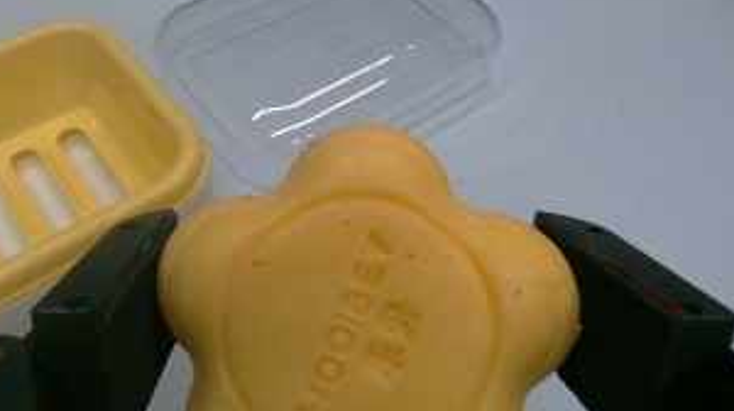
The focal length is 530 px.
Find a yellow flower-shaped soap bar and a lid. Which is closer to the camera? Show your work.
Yellow flower-shaped soap bar: at (370, 304), depth ≈ 6.6 cm
Lid: at (346, 40), depth ≈ 24.2 cm
Depths: 6.6 < 24.2
Answer: yellow flower-shaped soap bar
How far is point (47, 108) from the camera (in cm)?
19.5
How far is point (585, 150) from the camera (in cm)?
21.1
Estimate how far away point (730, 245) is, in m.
0.19
